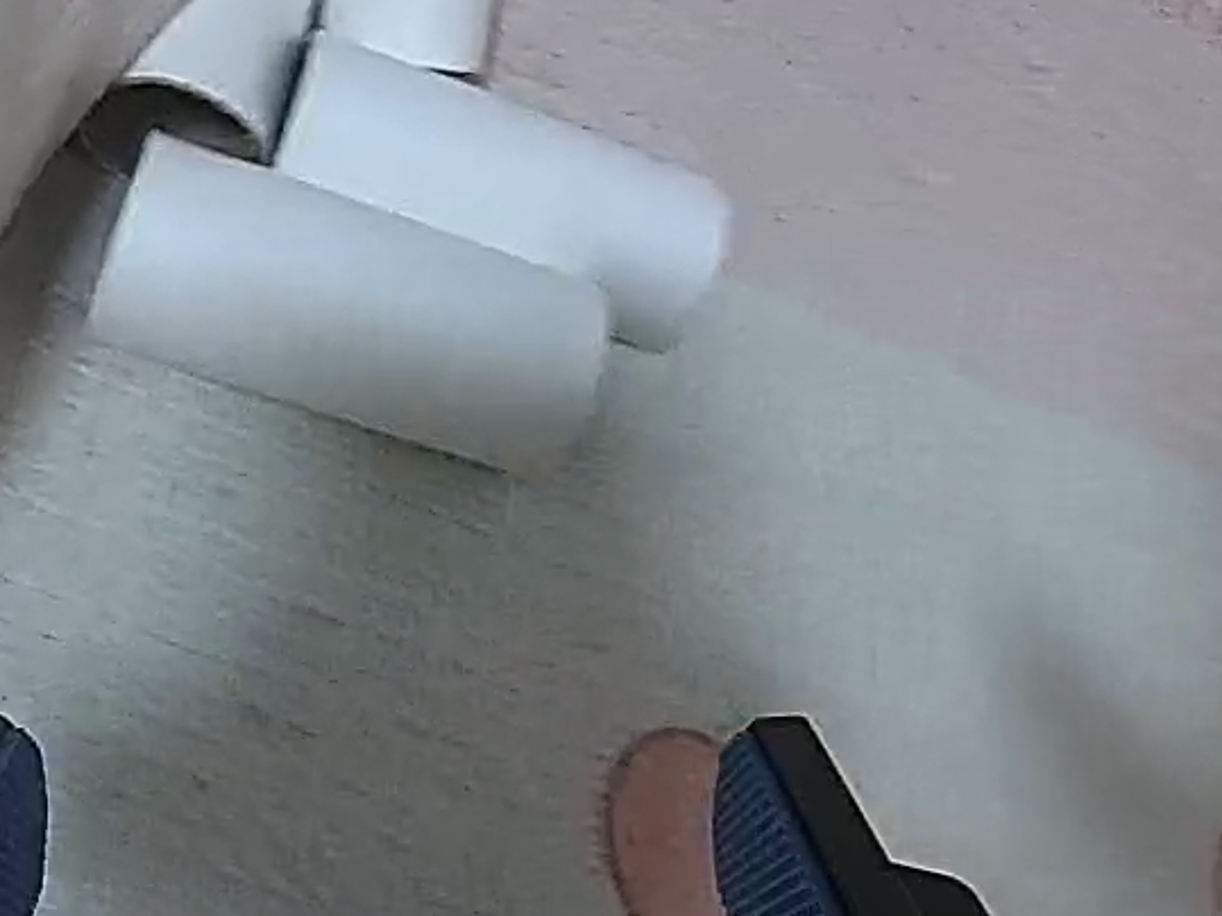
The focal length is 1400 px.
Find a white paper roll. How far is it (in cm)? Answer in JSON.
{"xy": [245, 277], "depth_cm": 28.7}
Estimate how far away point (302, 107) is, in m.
0.30
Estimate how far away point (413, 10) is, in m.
0.33
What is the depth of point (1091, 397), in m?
0.39
